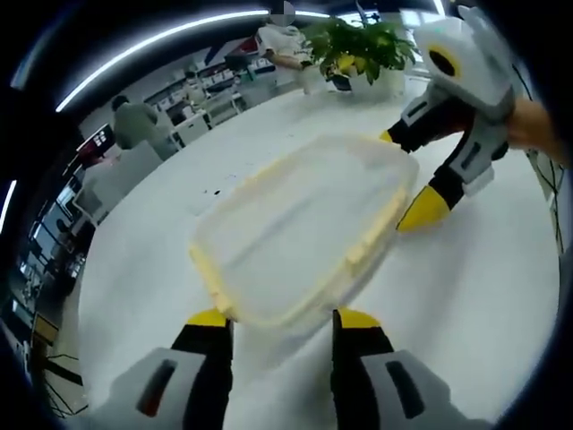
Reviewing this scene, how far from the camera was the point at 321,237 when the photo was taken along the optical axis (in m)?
0.168

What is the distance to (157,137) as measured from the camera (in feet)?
5.498

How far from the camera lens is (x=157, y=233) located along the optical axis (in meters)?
0.297

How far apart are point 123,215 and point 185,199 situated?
1.224ft

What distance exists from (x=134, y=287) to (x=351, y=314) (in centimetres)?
31.0

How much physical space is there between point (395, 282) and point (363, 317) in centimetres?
6.5

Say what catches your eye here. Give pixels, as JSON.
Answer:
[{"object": "white table", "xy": [466, 296]}, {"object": "potted plant", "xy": [354, 48]}, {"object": "container", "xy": [300, 233]}]

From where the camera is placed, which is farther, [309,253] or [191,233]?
[191,233]

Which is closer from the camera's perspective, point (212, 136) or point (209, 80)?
point (212, 136)

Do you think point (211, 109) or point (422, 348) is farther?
point (211, 109)

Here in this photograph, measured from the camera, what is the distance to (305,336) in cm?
12.6

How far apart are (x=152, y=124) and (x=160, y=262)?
7.396 feet

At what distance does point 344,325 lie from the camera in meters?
0.084

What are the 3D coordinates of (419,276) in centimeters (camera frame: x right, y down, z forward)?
(11.7, 4.6, 12.7)

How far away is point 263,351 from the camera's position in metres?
0.126

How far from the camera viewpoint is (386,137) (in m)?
0.158

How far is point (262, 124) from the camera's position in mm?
531

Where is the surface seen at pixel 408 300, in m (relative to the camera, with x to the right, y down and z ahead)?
(0.101, 0.063, 0.118)
